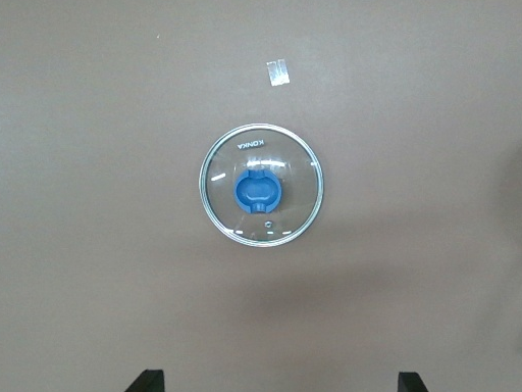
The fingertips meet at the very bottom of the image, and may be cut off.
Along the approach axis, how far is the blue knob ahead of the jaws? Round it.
35 cm
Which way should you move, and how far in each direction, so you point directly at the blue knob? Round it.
Left 5 cm, up 8 cm
